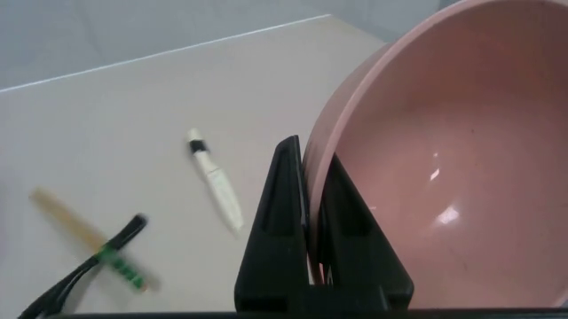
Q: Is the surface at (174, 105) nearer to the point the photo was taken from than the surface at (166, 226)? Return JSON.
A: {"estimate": false}
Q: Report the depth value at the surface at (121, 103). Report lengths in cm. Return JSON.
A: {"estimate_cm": 52.9}
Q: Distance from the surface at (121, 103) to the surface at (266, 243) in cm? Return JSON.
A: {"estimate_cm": 55.2}
